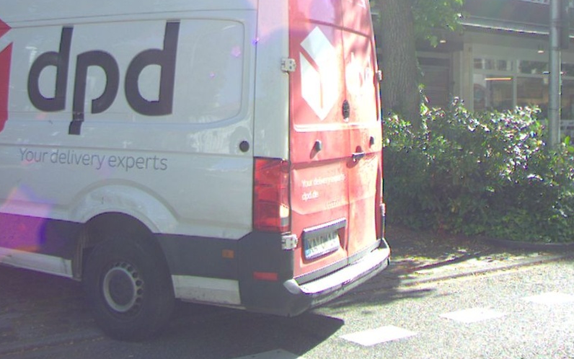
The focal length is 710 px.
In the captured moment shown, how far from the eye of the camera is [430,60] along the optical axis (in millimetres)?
21766

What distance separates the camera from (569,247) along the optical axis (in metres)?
8.62

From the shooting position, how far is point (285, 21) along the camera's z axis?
4375mm

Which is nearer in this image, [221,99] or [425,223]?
[221,99]

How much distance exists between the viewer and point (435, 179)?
9.40m

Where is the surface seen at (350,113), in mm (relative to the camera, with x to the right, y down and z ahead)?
(449, -465, 5250)

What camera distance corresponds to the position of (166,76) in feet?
15.0

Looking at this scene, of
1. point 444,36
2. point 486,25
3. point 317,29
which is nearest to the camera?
point 317,29

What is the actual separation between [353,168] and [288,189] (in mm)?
1028

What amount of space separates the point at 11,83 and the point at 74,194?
1.00m

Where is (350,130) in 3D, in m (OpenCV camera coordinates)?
(0.44, -0.35, 5.26)

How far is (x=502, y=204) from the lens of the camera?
9.30 metres

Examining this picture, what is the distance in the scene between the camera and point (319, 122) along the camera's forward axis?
15.6 feet

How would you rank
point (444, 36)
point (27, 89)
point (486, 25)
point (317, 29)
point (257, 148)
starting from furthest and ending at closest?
point (444, 36)
point (486, 25)
point (27, 89)
point (317, 29)
point (257, 148)

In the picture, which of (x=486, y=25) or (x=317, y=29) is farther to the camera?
(x=486, y=25)

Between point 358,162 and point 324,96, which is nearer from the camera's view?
point 324,96

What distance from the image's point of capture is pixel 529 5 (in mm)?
24308

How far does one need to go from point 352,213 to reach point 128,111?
5.96 feet

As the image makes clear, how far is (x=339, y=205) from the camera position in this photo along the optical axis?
200 inches

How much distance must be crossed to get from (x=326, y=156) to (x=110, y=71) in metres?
1.57

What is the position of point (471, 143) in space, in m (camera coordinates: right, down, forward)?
(2.35, -0.48, 9.63)

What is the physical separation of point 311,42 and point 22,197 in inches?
94.8

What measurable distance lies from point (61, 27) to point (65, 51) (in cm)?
17
